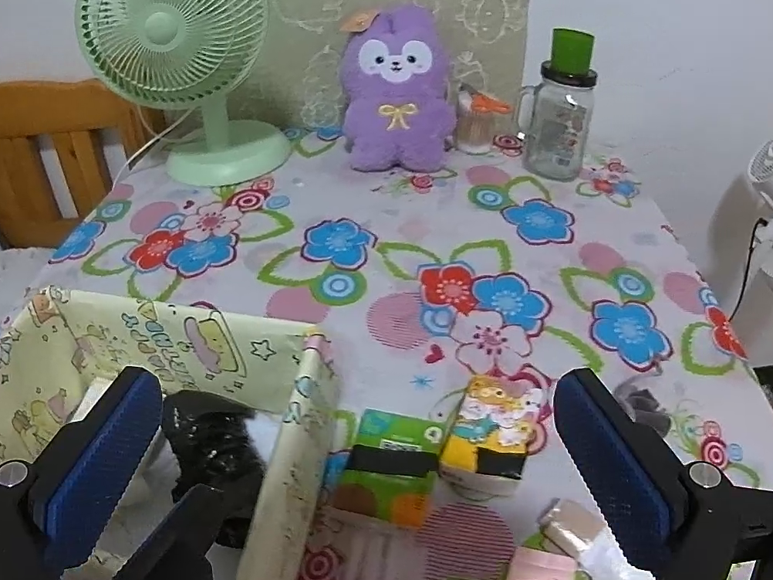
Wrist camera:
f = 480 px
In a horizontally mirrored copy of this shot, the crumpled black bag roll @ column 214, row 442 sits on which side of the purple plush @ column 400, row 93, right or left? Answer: Right
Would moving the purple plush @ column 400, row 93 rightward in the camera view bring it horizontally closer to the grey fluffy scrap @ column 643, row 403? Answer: Yes
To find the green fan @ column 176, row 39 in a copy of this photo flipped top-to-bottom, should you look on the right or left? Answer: Left
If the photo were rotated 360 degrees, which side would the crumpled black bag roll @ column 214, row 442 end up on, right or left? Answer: Left
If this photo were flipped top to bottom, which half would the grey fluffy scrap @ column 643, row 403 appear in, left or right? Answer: Right
